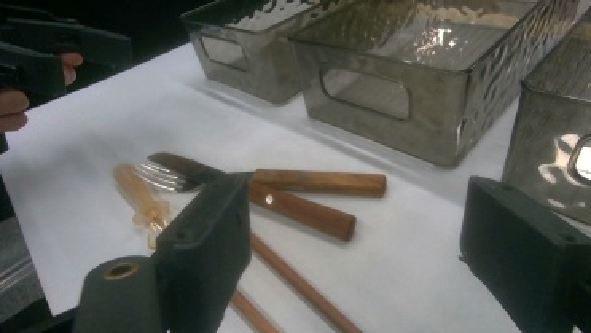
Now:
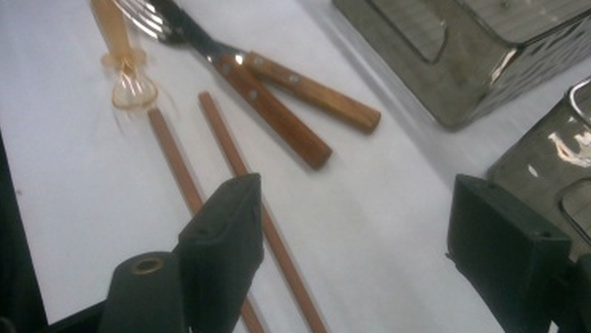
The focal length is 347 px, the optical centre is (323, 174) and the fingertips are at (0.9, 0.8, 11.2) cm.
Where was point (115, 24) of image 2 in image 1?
[139, 189]
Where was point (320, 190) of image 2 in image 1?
[359, 256]
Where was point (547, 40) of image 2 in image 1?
[486, 62]
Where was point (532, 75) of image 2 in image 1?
[493, 100]
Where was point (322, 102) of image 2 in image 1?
[331, 184]
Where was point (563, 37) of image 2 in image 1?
[498, 59]
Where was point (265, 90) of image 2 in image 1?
[278, 192]
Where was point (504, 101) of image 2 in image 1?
[482, 129]
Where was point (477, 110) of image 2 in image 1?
[463, 140]
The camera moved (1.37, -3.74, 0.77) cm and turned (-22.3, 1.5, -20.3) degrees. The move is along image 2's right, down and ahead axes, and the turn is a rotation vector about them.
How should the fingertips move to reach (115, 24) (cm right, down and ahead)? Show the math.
In image 1: (139, 189)
Lens distortion: small
Corrected for the turn = (139, 189) rotated by (22.3, -1.5, 20.3) degrees = (140, -26)
Disparity in y = -26 - 24 = -50 px
Pixels from centre = -26 - 174 = -200 px
Depth = (focal length · move down - pixels from centre · move ahead) / disparity = (347 · (-3.74) - (-200) · 0.77) / (-50) = (-1297.78 - (-154)) / (-50) = -1143.78 / (-50) = 22.9 cm
Right of the camera ≈ -13.9 cm
Down from the camera ≈ -10.1 cm
From the fingertips = (right, down, depth) - fingertips = (-13.9, -10.1, 22.9) - (0.9, 0.8, 11.2) = (-14.8, -10.9, 11.7) cm
Would closing now pinch that exact spot? no
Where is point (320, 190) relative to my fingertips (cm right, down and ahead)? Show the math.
In image 1: (359, 256)
Lens distortion: small
Corrected for the turn = (359, 256) rotated by (22.3, -1.5, 20.3) degrees = (343, 127)
Disparity in y = 127 - 190 = -63 px
Pixels from centre = 127 - 174 = -47 px
Depth = (focal length · move down - pixels from centre · move ahead) / disparity = (347 · (-3.74) - (-47) · 0.77) / (-63) = (-1297.78 - (-36.19)) / (-63) = -1261.59 / (-63) = 20.0 cm
Right of the camera = (x - centre x) · depth / focal length = (320 - 323) · 20.0 / 347 = -0.2 cm
Down from the camera = (y - centre y) · depth / focal length = (190 - 174) · 20.0 / 347 = 0.9 cm
From the fingertips = (right, down, depth) - fingertips = (-0.2, 0.9, 20.0) - (0.9, 0.8, 11.2) = (-1.1, 0.1, 8.8) cm
Would closing now pinch that exact spot? no
